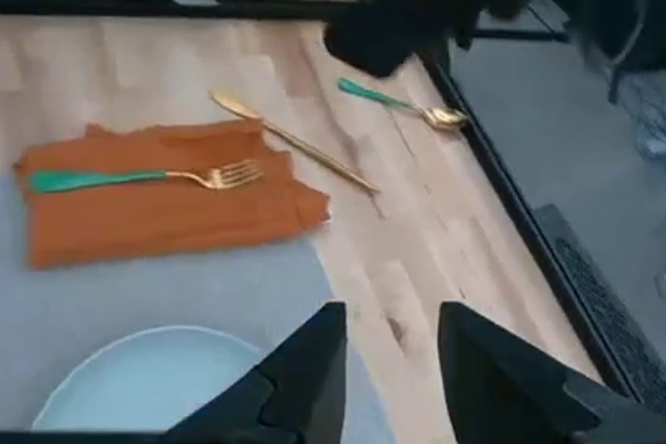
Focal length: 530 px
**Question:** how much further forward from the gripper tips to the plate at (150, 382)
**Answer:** 24.0 centimeters.

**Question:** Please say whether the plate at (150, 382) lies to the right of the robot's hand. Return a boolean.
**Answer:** False

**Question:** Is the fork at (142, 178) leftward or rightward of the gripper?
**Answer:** Left.

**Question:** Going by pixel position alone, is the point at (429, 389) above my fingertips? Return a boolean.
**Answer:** False.

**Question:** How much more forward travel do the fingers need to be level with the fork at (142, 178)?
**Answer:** 35.1 centimeters.

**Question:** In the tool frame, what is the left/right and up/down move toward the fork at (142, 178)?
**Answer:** Left by 18.3 centimeters, down by 6.4 centimeters.

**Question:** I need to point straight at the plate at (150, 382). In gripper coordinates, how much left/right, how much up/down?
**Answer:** Left by 15.5 centimeters, down by 19.5 centimeters.

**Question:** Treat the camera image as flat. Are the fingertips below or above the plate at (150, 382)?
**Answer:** Above.

